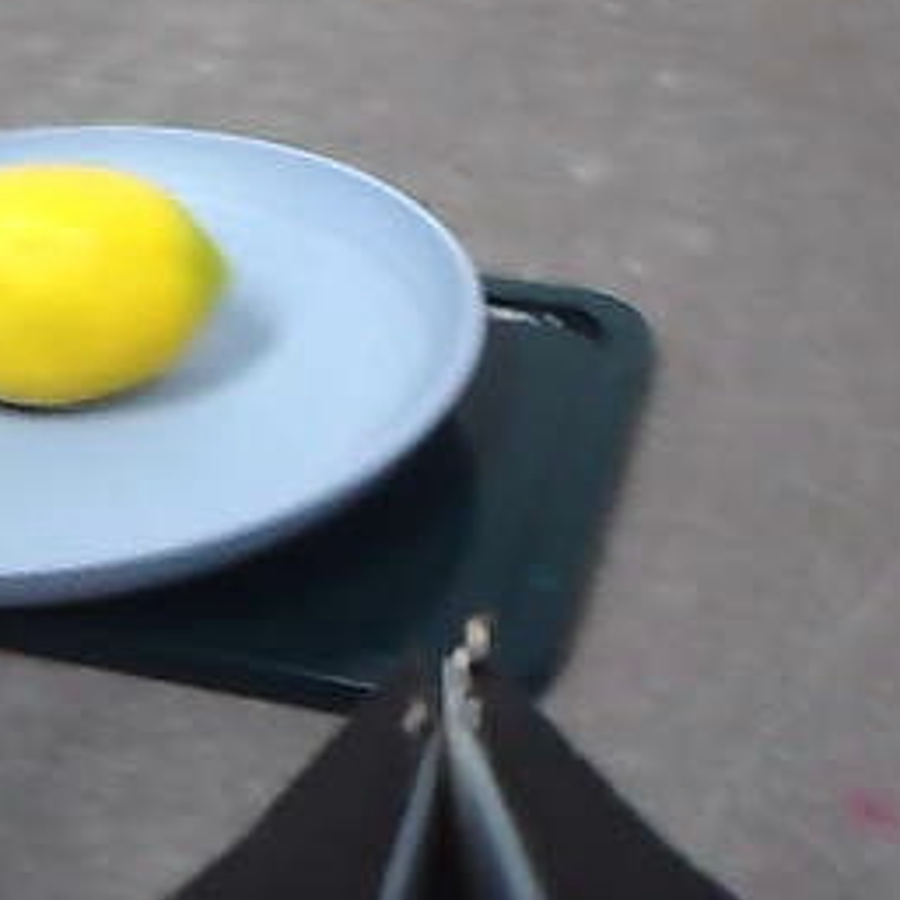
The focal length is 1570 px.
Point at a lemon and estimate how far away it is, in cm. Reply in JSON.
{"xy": [54, 281], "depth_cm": 34.5}
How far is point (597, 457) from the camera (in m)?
0.37
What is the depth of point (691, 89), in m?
0.56
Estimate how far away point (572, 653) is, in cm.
32.3
